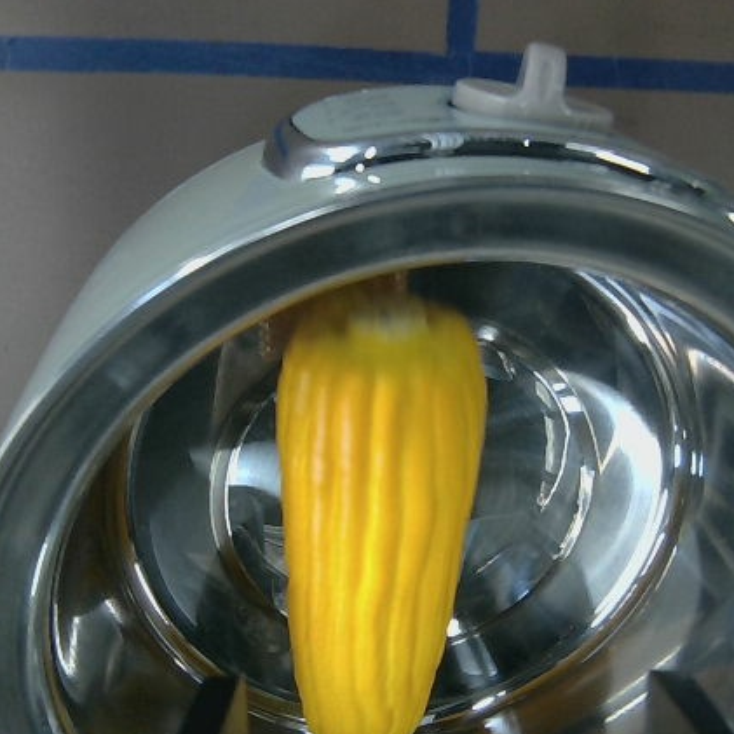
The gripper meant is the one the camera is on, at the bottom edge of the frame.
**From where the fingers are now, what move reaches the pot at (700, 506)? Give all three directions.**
Right by 9.2 centimetres, up by 1.7 centimetres and forward by 10.3 centimetres

